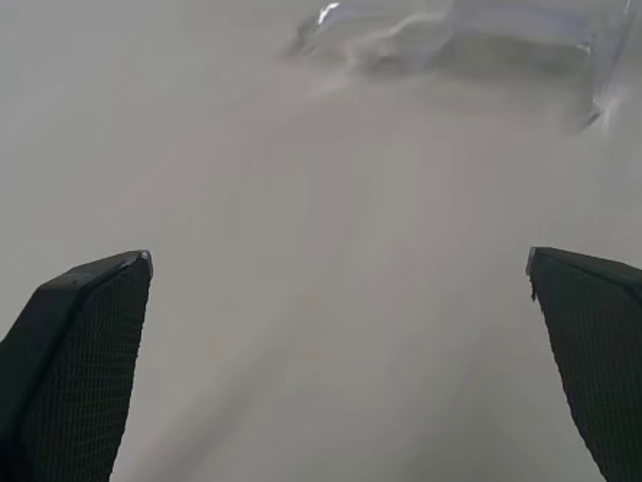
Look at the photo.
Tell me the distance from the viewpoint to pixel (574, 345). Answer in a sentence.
Pixel (574, 345) appears at a camera distance of 3.5 inches.

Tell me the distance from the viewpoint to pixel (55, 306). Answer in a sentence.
Pixel (55, 306) appears at a camera distance of 2.8 inches.

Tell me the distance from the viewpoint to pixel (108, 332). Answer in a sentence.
Pixel (108, 332) appears at a camera distance of 3.1 inches.

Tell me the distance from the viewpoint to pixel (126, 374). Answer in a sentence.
Pixel (126, 374) appears at a camera distance of 3.5 inches.

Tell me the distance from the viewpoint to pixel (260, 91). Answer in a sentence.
Pixel (260, 91) appears at a camera distance of 12.5 inches.

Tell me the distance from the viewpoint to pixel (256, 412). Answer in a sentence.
Pixel (256, 412) appears at a camera distance of 6.6 inches.

